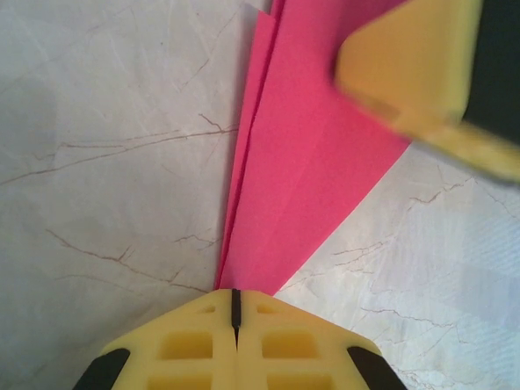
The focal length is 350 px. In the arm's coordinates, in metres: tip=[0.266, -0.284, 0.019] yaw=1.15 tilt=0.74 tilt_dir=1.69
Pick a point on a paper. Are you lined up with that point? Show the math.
Paper: pixel (309, 162)
Spot straight below the gripper: (227, 305)
Error right in the image ≈ 0.029 m
Error up in the image ≈ 0.039 m
Image right, in the arm's axes = (cos(yaw), sin(yaw)) = (cos(1.15), sin(1.15)) = (0.408, 0.913)
Image up, in the arm's axes = (-sin(yaw), cos(yaw)) = (-0.913, 0.408)
Move = error right × image right + error up × image up = 0.029 × (0.408, 0.913) + 0.039 × (-0.913, 0.408) = (-0.024, 0.042) m
Goal = tip + move = (0.266, -0.284) + (-0.024, 0.042) = (0.242, -0.242) m
Distance to move = √((-0.024)² + 0.042²) = 0.048 m
Lined up (within 0.02 m)? 0.048 ≥ 0.02, so no
